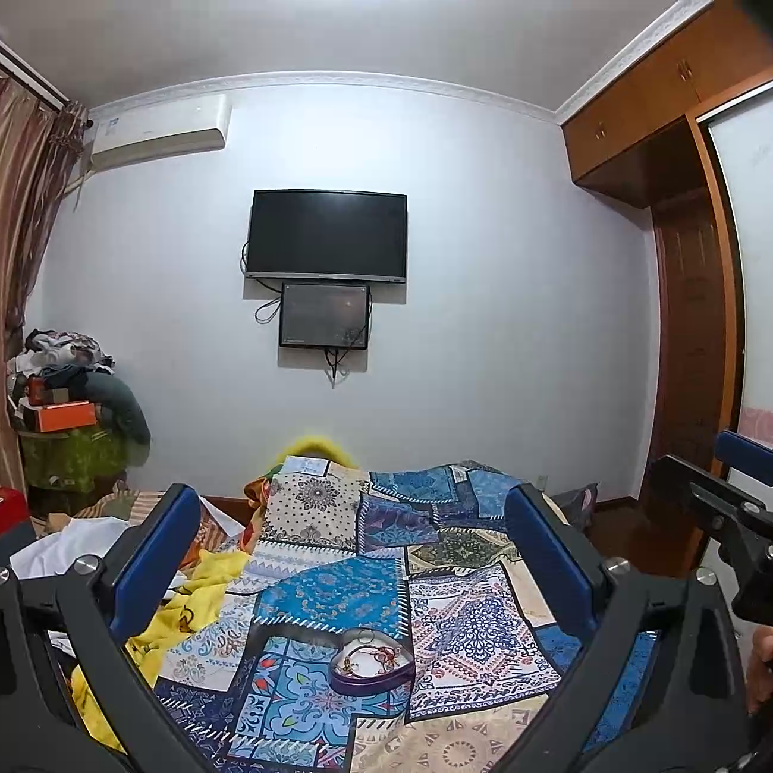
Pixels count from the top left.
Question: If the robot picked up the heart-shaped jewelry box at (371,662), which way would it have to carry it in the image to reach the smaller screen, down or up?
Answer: Up

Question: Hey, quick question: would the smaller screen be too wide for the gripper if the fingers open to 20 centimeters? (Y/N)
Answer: Y

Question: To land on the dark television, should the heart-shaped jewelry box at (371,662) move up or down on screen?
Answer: Up

